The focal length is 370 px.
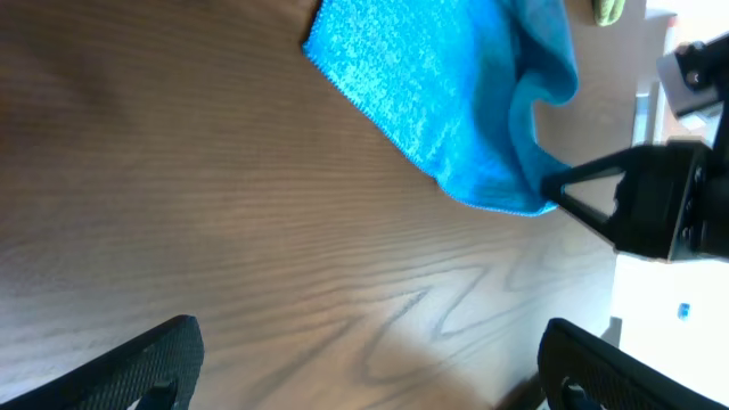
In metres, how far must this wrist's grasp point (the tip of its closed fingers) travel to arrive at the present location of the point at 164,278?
0.118

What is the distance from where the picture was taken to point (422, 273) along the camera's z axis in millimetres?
311

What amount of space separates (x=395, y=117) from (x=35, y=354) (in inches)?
8.91

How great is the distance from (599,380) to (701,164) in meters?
0.190

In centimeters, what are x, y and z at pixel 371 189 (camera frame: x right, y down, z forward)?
(0.3, -1.1, 25.7)

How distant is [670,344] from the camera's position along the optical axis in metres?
2.929

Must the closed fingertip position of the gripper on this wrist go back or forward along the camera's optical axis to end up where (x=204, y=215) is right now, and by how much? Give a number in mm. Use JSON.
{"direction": "forward", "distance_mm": 82}

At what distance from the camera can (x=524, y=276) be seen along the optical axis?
1.538ft

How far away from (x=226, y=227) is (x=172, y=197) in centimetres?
3.0

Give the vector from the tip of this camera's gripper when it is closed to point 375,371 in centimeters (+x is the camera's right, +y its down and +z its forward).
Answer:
(0.7, 9.4, 18.9)

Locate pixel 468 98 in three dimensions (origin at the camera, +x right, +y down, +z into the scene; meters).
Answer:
(0.089, -0.095, 0.326)

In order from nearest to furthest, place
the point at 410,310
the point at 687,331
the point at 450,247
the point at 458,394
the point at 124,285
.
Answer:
the point at 124,285, the point at 410,310, the point at 450,247, the point at 458,394, the point at 687,331

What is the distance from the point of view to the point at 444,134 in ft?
1.011

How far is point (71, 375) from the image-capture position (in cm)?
6.3

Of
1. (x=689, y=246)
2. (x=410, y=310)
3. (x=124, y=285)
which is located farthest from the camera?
(x=410, y=310)

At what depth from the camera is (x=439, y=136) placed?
30.3 centimetres

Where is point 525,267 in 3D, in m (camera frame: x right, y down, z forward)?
(0.200, 0.078, 0.468)

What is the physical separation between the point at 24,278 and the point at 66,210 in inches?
1.09

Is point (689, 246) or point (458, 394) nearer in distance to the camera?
point (689, 246)

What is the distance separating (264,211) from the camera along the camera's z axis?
201 mm

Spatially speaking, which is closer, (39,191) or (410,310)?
(39,191)

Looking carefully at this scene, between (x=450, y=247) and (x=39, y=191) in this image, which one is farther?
(x=450, y=247)

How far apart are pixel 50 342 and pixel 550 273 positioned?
0.557 m

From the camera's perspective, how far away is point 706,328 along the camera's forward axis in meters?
2.739

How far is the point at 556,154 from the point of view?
493 mm

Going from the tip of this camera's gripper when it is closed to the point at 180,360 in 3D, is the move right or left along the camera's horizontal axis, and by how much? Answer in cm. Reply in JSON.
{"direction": "left", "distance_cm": 4.3}

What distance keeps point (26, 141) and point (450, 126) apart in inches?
10.52
